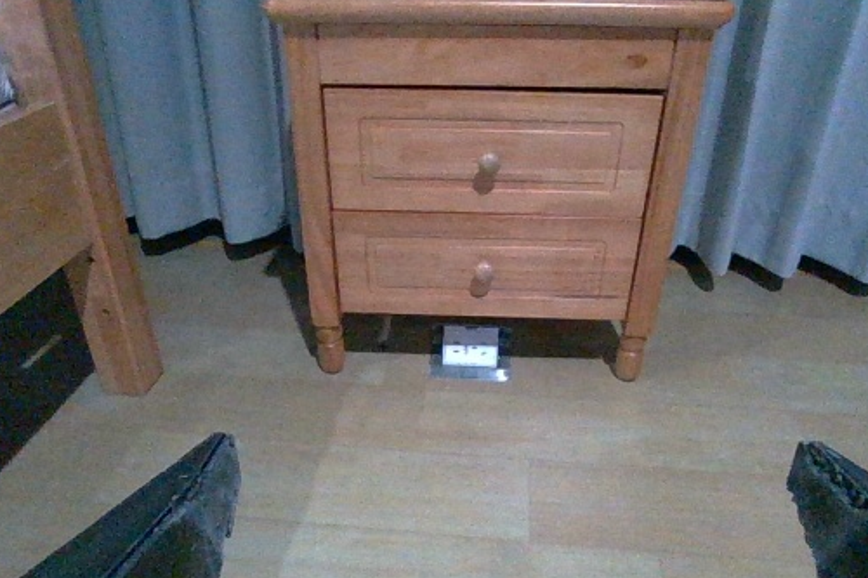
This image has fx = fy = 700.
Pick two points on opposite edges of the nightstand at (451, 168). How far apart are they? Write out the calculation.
Physical span ≈ 44.2 cm
Opposite edges: (296, 164), (685, 175)
Span in pixels = sqrt((685 - 296)^2 + (175 - 164)^2) = 389 px
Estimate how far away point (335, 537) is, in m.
0.736
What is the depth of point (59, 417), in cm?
91.9
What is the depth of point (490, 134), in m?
0.773
